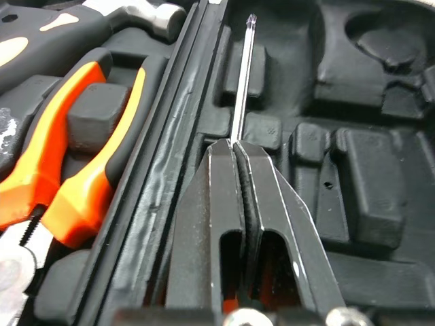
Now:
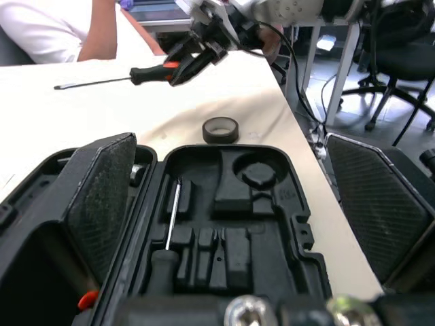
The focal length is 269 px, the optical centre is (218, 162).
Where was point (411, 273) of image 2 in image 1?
on the gripper
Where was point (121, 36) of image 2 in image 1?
out of view
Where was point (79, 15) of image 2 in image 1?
out of view
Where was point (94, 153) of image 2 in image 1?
moved
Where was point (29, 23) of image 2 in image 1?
out of view
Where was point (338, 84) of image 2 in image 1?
out of view
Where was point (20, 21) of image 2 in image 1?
out of view
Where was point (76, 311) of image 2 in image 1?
on the gripper
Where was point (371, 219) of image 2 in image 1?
on the gripper
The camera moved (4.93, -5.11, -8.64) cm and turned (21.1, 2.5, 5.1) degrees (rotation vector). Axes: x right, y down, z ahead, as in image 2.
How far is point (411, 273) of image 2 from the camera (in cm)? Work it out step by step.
Match in image 1: it moves with the camera, so can't triangulate
Depth ≈ 6.2 cm
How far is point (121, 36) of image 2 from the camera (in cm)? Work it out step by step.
Match in image 1: out of view, so can't triangulate
Depth ≈ 84.7 cm
